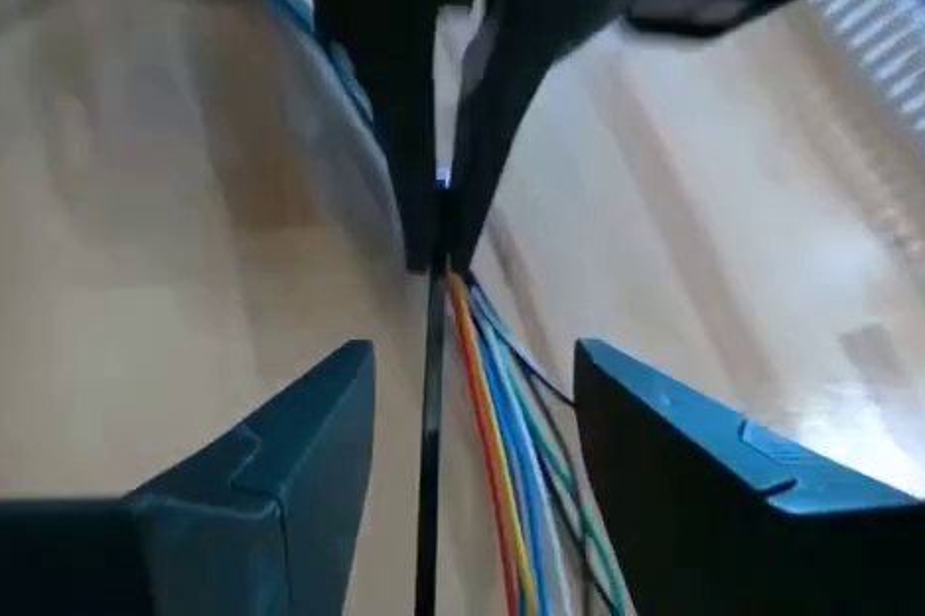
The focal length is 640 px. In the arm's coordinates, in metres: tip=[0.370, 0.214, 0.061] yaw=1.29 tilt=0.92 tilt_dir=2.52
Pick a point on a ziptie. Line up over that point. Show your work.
Ziptie: pixel (430, 468)
Where the gripper would land: (347, 455)
Error right in the image ~ 0.024 m
Error up in the image ~ -0.001 m
Image right, in the arm's axes = (cos(yaw), sin(yaw)) = (cos(1.29), sin(1.29)) = (0.277, 0.961)
Image up, in the arm's axes = (-sin(yaw), cos(yaw)) = (-0.961, 0.277)
Move = error right * image right + error up * image up = 0.024 * (0.277, 0.961) + (-0.001) * (-0.961, 0.277) = (0.008, 0.023) m
Target = tip + move = (0.370, 0.214) + (0.008, 0.023) = (0.378, 0.237) m
Length of the move = sqrt(0.008**2 + 0.023**2) = 0.024 m
Lined up before moving (within 0.02 m)? 0.024 >= 0.02, so no
